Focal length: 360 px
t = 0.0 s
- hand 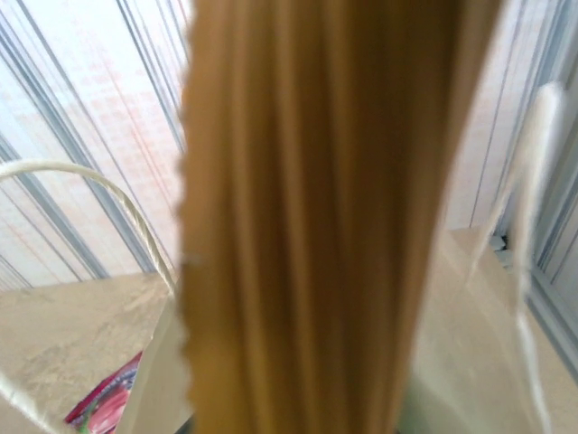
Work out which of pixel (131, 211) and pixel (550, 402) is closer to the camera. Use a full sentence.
Depth-wise, of pixel (131, 211) and pixel (550, 402), the nearer is pixel (550, 402).
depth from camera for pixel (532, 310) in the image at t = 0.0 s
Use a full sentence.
Pixel (532, 310) in the image at t = 0.0 s sits 0.428 m from the camera.
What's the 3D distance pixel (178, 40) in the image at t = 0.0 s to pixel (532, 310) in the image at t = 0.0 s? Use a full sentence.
In the real scene, pixel (178, 40) in the image at t = 0.0 s and pixel (532, 310) in the image at t = 0.0 s are separated by 0.503 m, point to point.
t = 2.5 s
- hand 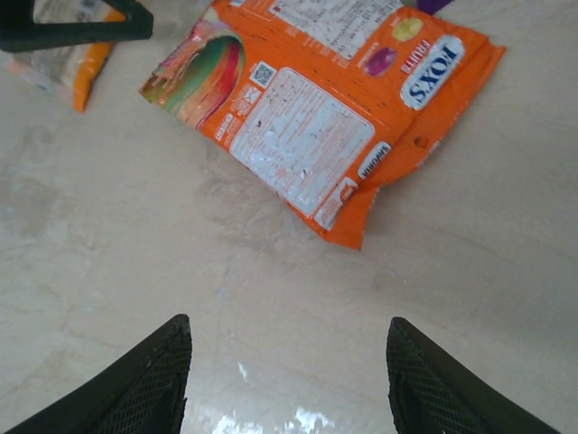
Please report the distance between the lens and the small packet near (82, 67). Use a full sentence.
The depth at the small packet near (82, 67) is 0.258 m.
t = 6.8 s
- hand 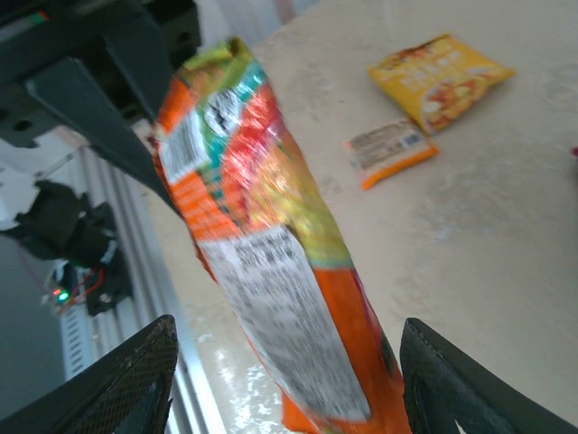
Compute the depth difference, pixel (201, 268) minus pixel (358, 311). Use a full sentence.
From the viewpoint, pixel (201, 268) is farther than pixel (358, 311) by approximately 0.380 m.
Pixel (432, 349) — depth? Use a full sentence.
Pixel (432, 349) is at a depth of 0.074 m.
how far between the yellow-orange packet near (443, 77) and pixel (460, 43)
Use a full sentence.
From the yellow-orange packet near (443, 77) to pixel (460, 43) it is 0.074 m.
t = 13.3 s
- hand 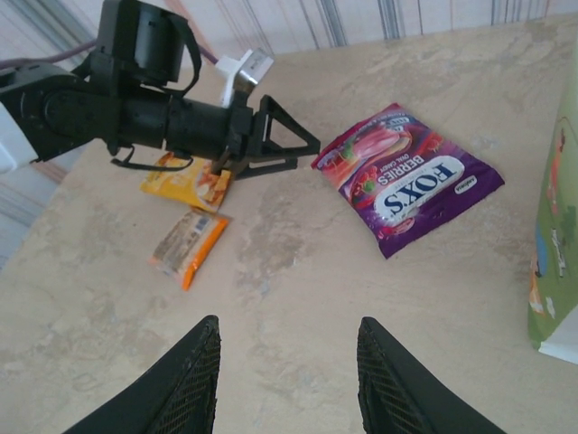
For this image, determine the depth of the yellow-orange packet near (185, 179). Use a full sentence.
Measured from the camera, the yellow-orange packet near (185, 179) is 0.515 m away.
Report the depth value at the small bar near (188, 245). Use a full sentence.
Relative to the camera, the small bar near (188, 245) sits at a depth of 0.456 m.
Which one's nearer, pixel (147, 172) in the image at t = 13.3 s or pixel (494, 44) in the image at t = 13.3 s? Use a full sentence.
Measured from the camera, the closer of pixel (147, 172) in the image at t = 13.3 s and pixel (494, 44) in the image at t = 13.3 s is pixel (494, 44) in the image at t = 13.3 s.
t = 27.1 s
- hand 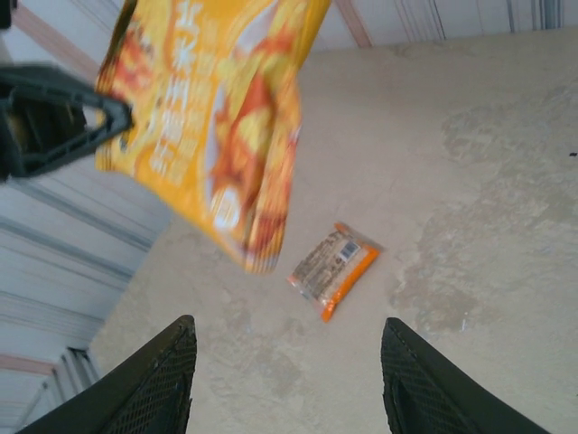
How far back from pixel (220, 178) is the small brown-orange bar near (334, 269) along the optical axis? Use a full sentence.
Measured from the camera, the small brown-orange bar near (334, 269) sits behind pixel (220, 178) by 0.243 m.
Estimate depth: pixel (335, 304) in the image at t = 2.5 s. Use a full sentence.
Pixel (335, 304) in the image at t = 2.5 s sits 0.190 m from the camera.
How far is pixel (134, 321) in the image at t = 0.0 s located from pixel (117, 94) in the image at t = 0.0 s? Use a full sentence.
Measured point to point, pixel (134, 321) in the image at t = 0.0 s and pixel (117, 94) in the image at t = 0.0 s are 0.307 m apart.
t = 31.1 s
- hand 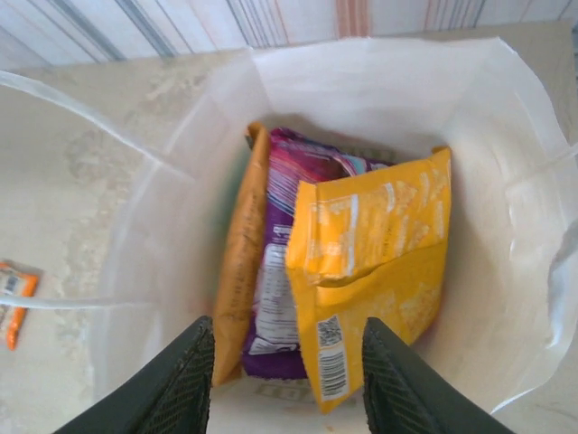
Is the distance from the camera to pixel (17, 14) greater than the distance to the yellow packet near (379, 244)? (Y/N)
Y
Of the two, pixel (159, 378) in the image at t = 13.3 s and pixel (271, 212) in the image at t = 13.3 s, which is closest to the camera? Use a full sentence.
Between pixel (159, 378) in the image at t = 13.3 s and pixel (271, 212) in the image at t = 13.3 s, the one that comes first in depth is pixel (159, 378) in the image at t = 13.3 s.
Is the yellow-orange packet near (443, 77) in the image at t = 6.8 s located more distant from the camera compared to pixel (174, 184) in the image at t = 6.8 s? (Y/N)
Y
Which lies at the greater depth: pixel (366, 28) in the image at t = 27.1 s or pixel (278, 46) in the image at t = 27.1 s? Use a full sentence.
Comparing pixel (366, 28) in the image at t = 27.1 s with pixel (278, 46) in the image at t = 27.1 s, the object at greater depth is pixel (366, 28) in the image at t = 27.1 s.
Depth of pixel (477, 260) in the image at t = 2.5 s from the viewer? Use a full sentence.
The camera is separated from pixel (477, 260) in the image at t = 2.5 s by 0.176 m.
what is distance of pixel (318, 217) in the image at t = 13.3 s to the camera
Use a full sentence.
Pixel (318, 217) in the image at t = 13.3 s lies at roughly 0.414 m from the camera.
